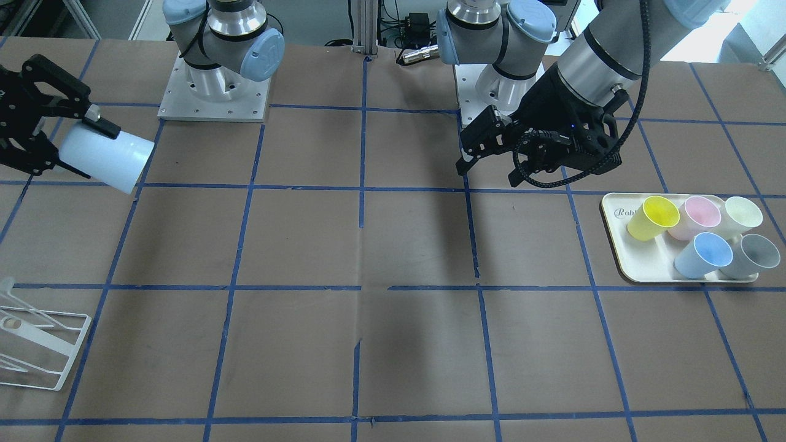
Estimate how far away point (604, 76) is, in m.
0.42
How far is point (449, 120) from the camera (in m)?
1.09
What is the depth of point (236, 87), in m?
1.07
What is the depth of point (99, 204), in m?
0.91
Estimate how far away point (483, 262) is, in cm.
89.4
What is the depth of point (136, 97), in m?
1.08
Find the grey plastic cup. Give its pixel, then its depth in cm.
(752, 256), 87.5 cm
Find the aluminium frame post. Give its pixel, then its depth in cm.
(365, 12), 109.3 cm
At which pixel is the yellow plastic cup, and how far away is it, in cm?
(656, 214), 92.1 cm
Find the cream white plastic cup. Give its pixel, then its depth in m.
(739, 215), 0.921 m
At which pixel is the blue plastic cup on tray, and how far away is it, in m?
(706, 252), 0.873 m
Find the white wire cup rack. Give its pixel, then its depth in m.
(37, 348), 0.759 m
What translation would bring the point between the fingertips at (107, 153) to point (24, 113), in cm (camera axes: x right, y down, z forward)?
-5.2, -3.5, -5.8
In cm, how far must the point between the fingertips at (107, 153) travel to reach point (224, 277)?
37.3
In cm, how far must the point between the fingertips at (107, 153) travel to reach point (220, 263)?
37.3
